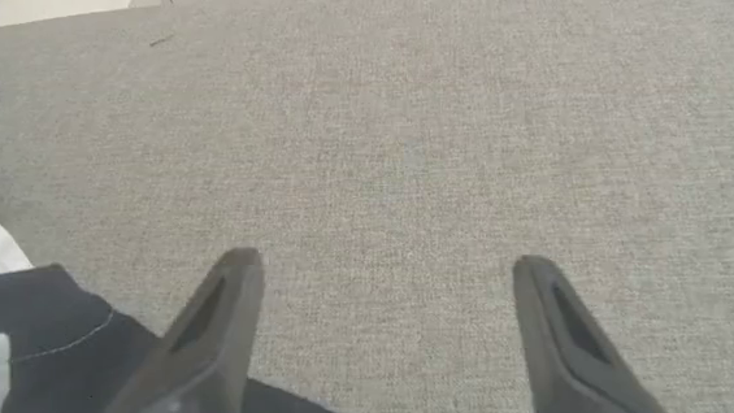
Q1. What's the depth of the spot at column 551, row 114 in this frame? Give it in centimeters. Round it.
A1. Maybe 24 centimeters.

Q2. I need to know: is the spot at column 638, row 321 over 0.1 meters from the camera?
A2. Yes

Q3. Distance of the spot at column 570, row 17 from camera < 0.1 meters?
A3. No

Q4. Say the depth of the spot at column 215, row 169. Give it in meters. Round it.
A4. Roughly 0.25 meters from the viewpoint.

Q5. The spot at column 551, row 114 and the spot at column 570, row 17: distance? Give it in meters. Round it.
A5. Close to 0.07 meters.

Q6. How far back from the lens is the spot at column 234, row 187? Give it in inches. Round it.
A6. It's roughly 9 inches from the lens.

